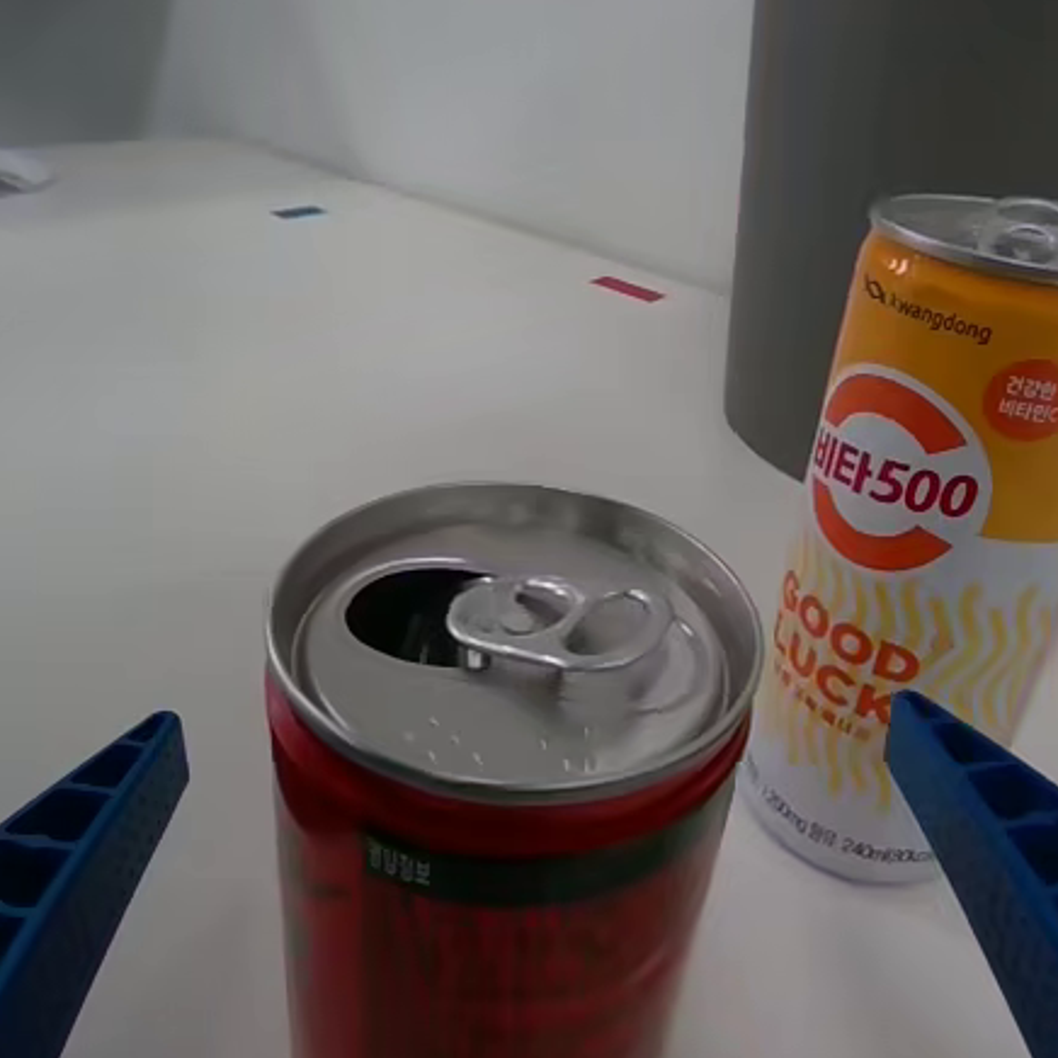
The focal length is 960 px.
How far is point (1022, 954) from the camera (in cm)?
10.1
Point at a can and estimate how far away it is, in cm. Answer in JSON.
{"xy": [971, 421], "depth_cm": 14.9}
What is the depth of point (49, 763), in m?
0.213
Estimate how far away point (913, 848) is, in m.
0.191
